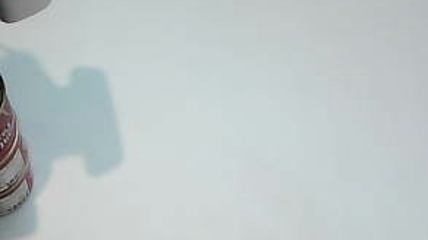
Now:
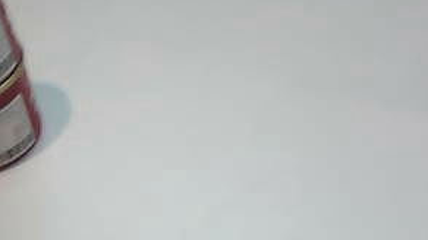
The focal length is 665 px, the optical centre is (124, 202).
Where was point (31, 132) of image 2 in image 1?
[29, 191]
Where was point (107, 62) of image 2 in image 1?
[76, 121]
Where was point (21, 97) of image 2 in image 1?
[24, 181]
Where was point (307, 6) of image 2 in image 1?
[212, 88]
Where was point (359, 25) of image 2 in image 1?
[242, 114]
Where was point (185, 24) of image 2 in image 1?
[130, 90]
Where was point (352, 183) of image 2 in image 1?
out of view
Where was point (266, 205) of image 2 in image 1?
out of view
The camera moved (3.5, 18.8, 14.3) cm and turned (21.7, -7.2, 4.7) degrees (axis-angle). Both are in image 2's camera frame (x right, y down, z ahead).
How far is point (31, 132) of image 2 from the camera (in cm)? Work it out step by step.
In image 1: (29, 191)
Lens distortion: small
With the camera's turn undone = (29, 191) rotated by (-21.7, 7.2, -4.7) degrees = (121, 458)
Shift in y = 458 - 132 = 326 px
Pixels from centre = 458 - 202 = 256 px
Depth = (focal length * move down - pixels from centre * move ahead) / shift = (665 * 18.8 - 256 * 14.3) / 326 = (12502 - 3660.8) / 326 = 8841.2 / 326 = 27.1 cm
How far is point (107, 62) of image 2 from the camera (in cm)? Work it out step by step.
In image 1: (76, 121)
Lens distortion: small
With the camera's turn undone = (76, 121) rotated by (-21.7, 7.2, -4.7) degrees = (164, 378)
Shift in y = 378 - 62 = 316 px
Pixels from centre = 378 - 202 = 176 px
Depth = (focal length * move down - pixels from centre * move ahead) / shift = (665 * 18.8 - 176 * 14.3) / 316 = (12502 - 2516.8) / 316 = 9985.2 / 316 = 31.6 cm
